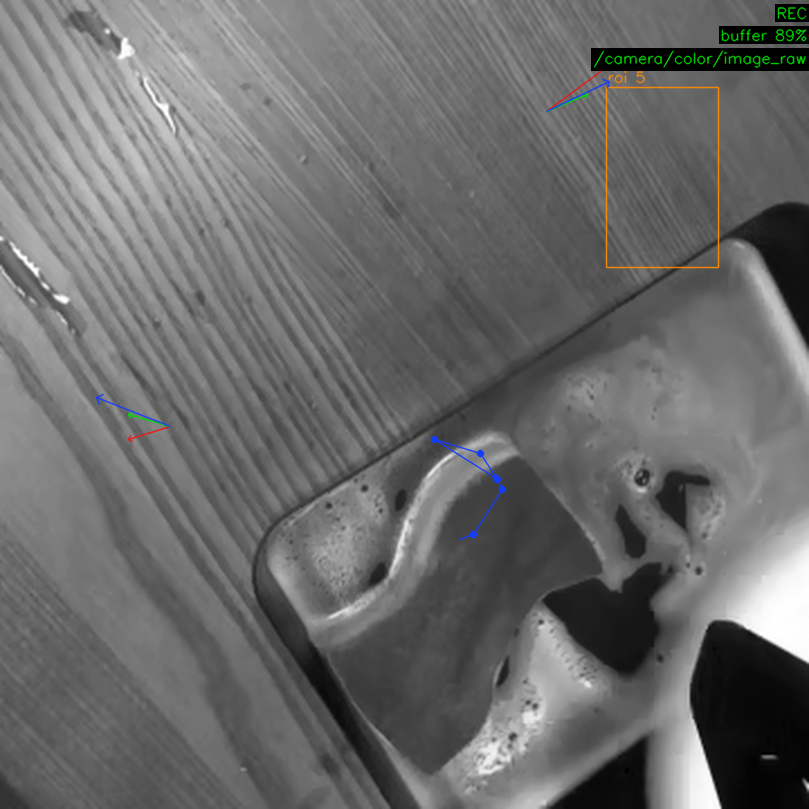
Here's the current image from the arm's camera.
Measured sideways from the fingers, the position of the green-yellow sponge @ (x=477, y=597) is 5.5 cm right.
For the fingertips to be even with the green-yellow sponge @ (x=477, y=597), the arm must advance 14.5 cm.
